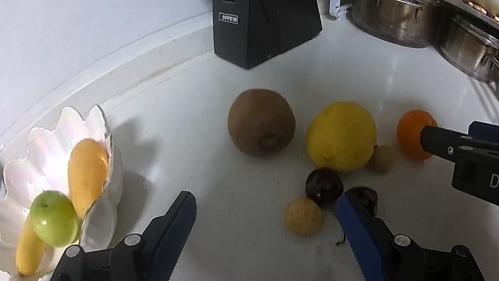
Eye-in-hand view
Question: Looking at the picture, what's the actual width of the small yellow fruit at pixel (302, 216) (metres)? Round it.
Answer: 0.03

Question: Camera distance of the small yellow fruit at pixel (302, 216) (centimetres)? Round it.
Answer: 14

